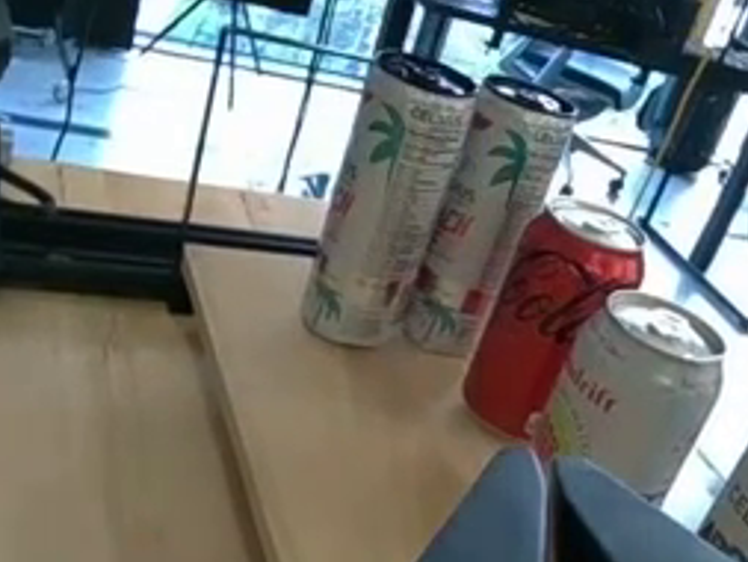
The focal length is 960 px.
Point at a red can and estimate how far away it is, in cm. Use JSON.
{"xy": [580, 249], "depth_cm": 46.3}
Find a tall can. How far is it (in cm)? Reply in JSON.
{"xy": [415, 102], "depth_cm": 47.2}
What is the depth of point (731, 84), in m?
2.697
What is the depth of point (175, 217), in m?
0.692
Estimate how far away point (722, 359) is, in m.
0.391
